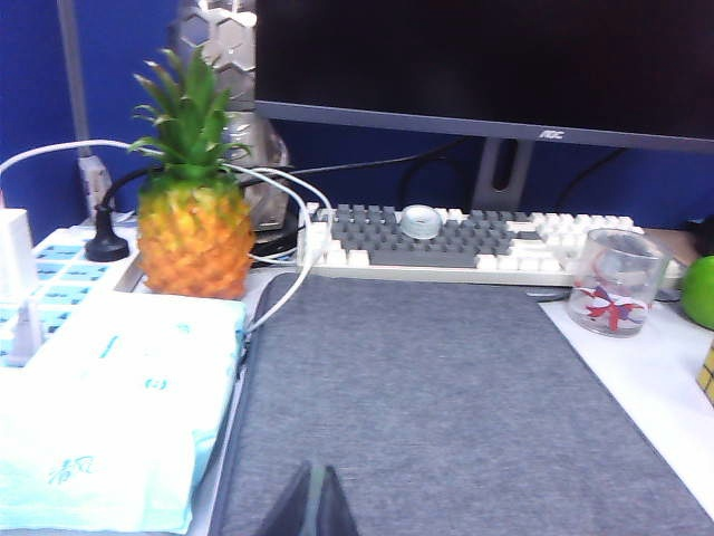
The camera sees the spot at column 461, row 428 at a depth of 33.3 centimeters.
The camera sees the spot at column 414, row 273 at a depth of 52.7 centimeters.
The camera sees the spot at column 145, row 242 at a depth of 43.6 centimeters.
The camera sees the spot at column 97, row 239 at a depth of 47.6 centimeters.
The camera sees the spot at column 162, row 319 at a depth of 36.4 centimeters.
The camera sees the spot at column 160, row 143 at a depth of 41.5 centimeters.
